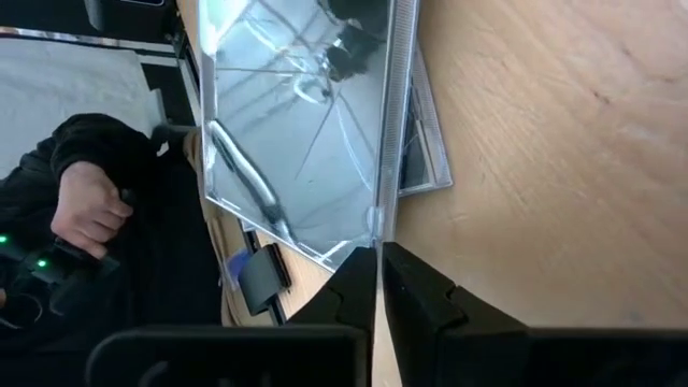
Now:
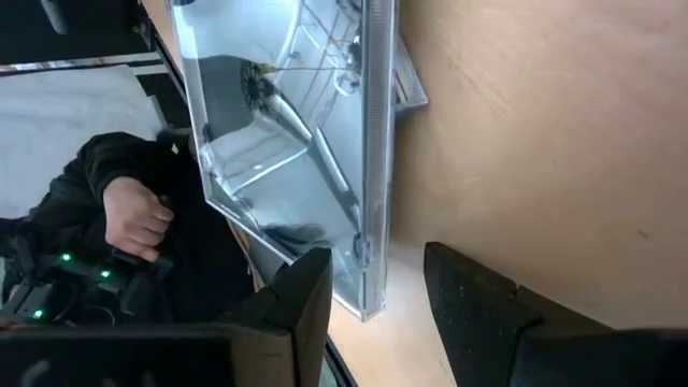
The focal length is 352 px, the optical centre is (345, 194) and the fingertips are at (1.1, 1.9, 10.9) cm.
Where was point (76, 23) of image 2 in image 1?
[110, 17]
